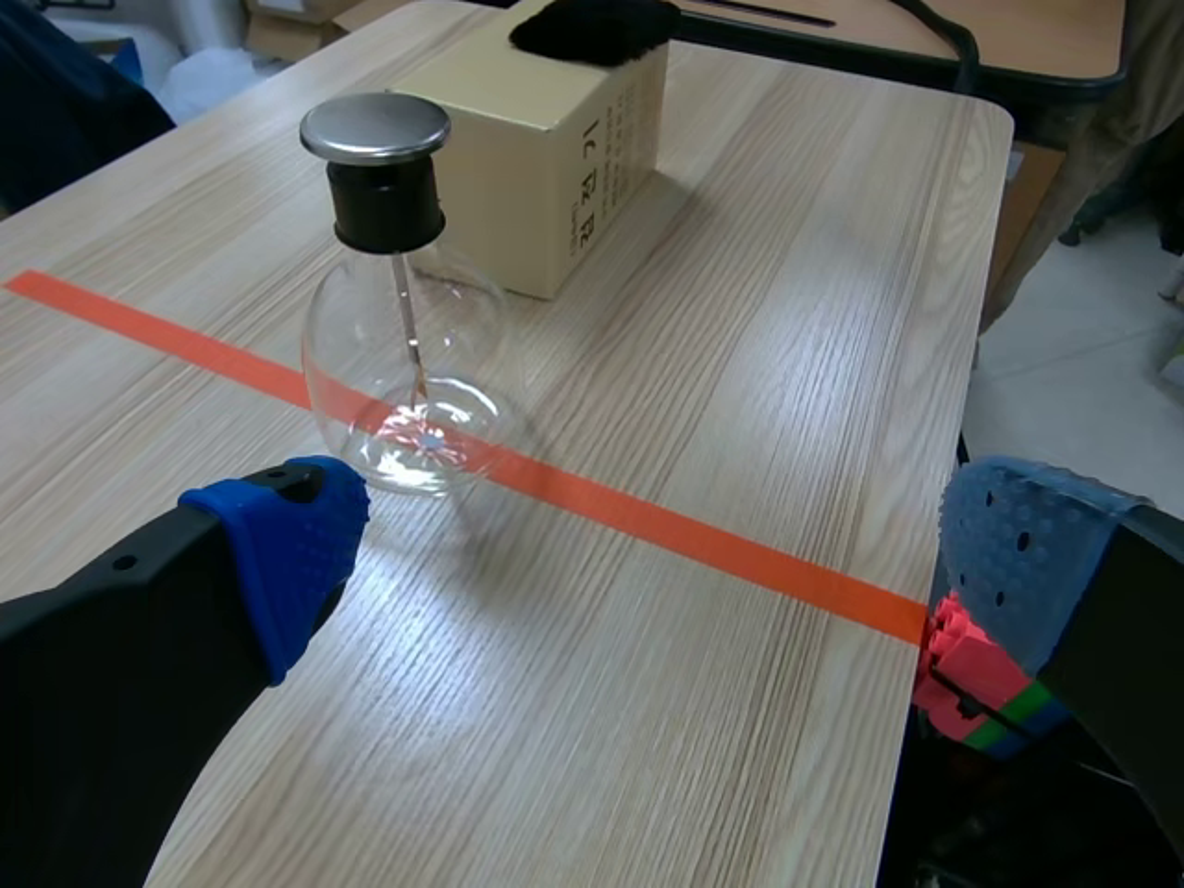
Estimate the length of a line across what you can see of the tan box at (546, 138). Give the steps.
Actual span ≈ 14.3 cm
Edge pixels: (439, 56), (625, 199)
Span in pixels = √((625 - 439)² + (199 - 56)²) = 235 px
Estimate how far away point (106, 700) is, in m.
0.068
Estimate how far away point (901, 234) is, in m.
0.489
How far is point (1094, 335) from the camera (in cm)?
167.1
